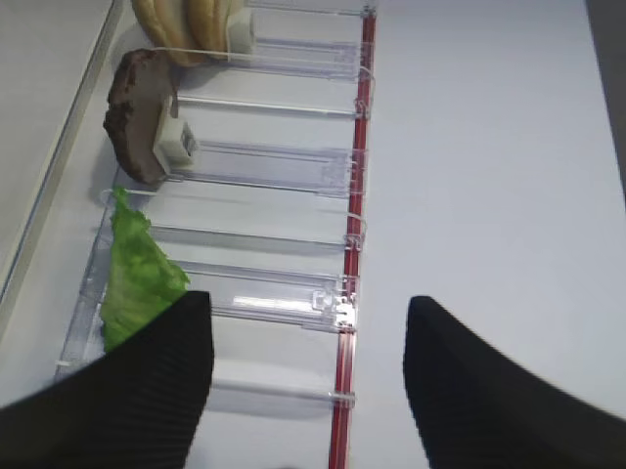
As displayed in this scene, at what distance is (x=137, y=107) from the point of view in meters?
0.304

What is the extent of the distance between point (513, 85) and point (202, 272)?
11.76 inches

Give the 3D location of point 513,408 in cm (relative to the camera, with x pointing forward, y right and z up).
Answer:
(6.9, 2.8, -2.7)

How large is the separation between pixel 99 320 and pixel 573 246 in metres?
0.335

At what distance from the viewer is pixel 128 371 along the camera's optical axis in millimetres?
79

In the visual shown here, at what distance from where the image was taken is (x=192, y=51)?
0.371m

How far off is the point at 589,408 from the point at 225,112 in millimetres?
366

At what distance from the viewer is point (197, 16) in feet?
1.153

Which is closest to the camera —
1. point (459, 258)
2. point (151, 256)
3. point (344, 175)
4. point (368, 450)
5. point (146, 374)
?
point (146, 374)

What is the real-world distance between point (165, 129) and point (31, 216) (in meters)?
0.121

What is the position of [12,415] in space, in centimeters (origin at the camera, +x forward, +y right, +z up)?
(6.4, -4.0, -2.6)

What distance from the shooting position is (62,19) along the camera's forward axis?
44.1 centimetres

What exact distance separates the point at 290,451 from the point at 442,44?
1.155 ft

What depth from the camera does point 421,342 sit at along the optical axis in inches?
4.20

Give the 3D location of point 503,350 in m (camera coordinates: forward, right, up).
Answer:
(0.316, 0.123, -0.086)

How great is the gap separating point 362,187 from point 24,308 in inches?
9.94

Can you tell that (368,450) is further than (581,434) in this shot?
Yes

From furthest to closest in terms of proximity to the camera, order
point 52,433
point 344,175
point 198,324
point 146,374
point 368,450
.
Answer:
point 344,175
point 368,450
point 198,324
point 146,374
point 52,433

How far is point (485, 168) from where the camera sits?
14.72 inches

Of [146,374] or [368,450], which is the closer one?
[146,374]

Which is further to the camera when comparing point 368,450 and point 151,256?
point 368,450

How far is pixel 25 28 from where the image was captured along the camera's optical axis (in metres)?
0.436

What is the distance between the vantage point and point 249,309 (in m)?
0.328
